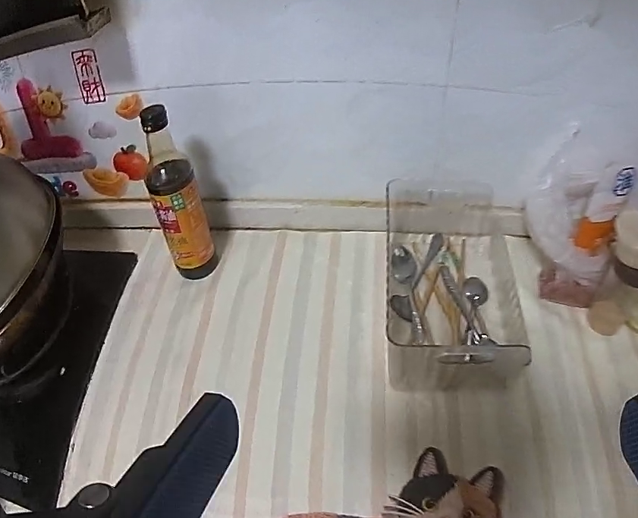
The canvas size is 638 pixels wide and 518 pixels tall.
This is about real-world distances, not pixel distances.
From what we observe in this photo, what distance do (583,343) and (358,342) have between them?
0.289m

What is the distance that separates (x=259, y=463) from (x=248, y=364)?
0.123 m

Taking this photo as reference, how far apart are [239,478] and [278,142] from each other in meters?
0.407

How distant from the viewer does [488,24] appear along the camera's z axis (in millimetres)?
443

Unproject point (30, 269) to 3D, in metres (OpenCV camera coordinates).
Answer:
(-0.338, 0.011, 0.465)

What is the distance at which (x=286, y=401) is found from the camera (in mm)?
509

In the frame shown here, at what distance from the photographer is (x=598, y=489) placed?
1.279 ft

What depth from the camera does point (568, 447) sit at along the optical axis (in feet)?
1.411

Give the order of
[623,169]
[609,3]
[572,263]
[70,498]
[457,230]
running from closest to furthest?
[609,3] → [70,498] → [623,169] → [572,263] → [457,230]

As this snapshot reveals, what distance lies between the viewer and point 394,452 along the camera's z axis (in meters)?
0.457

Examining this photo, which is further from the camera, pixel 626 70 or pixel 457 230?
pixel 457 230

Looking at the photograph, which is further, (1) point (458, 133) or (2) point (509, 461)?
(1) point (458, 133)

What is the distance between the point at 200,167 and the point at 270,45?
21.3 centimetres

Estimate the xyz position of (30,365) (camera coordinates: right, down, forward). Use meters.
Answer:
(-0.371, 0.127, 0.496)

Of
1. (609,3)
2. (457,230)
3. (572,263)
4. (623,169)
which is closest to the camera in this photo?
(609,3)

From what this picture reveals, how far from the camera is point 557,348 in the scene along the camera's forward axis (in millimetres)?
517

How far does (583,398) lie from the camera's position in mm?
468

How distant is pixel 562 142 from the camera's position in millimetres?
533

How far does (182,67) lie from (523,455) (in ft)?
1.966

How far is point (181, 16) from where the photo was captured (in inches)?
18.84

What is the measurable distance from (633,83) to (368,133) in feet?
1.136

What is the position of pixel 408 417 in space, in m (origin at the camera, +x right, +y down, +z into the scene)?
(0.093, 0.173, 0.482)

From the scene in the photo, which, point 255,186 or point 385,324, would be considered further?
point 255,186
